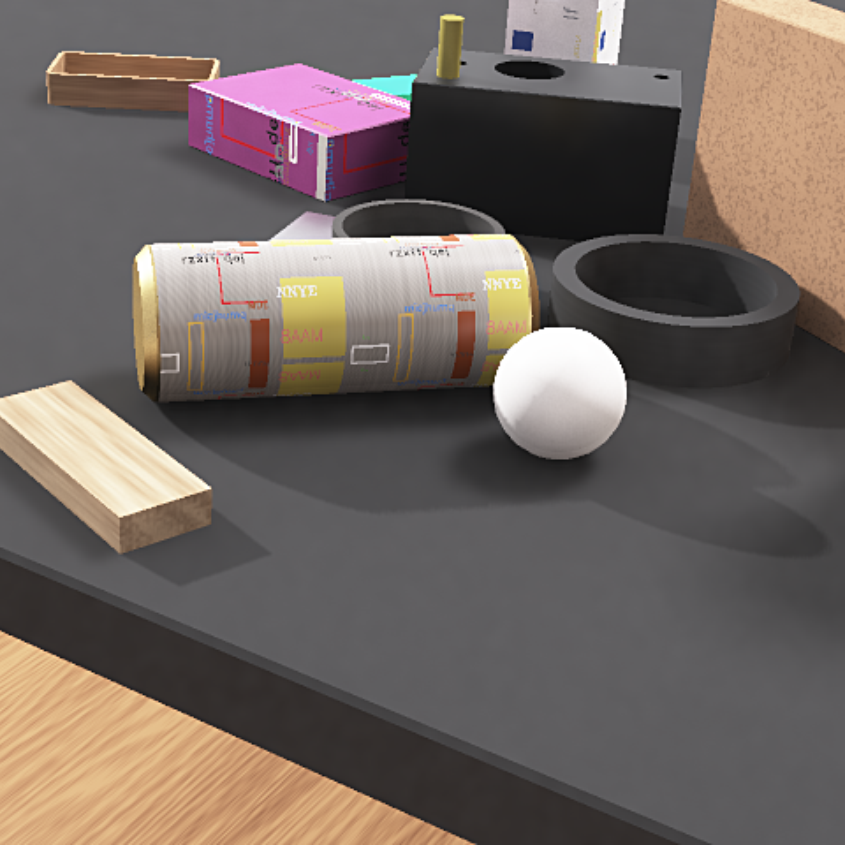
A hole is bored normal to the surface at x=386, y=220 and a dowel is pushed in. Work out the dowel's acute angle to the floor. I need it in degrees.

Approximately 2°

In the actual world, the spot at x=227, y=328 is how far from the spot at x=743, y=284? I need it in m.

Approximately 0.225 m

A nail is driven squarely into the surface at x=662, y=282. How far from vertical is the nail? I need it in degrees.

Approximately 90°

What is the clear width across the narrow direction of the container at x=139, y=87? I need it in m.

Approximately 0.042 m

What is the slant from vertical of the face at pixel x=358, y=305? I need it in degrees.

Approximately 31°

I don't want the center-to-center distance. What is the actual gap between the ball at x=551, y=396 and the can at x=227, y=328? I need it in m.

Approximately 0.009 m

